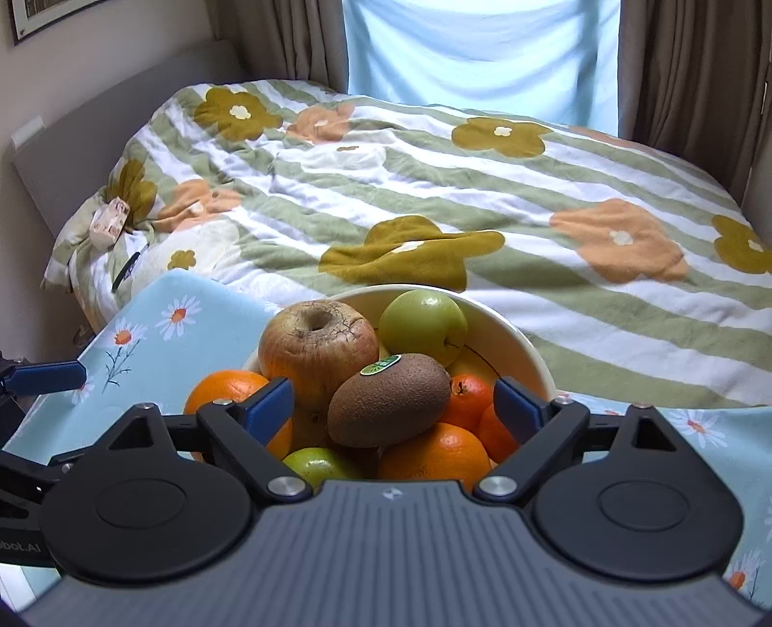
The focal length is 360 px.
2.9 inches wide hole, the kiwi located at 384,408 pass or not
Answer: yes
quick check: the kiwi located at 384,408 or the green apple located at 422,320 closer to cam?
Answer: The kiwi, it seems.
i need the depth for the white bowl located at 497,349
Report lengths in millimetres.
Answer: I'd estimate 231 millimetres.
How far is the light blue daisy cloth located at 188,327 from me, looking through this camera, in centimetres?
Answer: The light blue daisy cloth located at 188,327 sits about 30.5 centimetres away.
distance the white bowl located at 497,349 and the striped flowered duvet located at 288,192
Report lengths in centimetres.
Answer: Somewhere around 74.9 centimetres.
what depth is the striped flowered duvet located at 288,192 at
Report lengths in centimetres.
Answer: The striped flowered duvet located at 288,192 sits about 83.9 centimetres away.
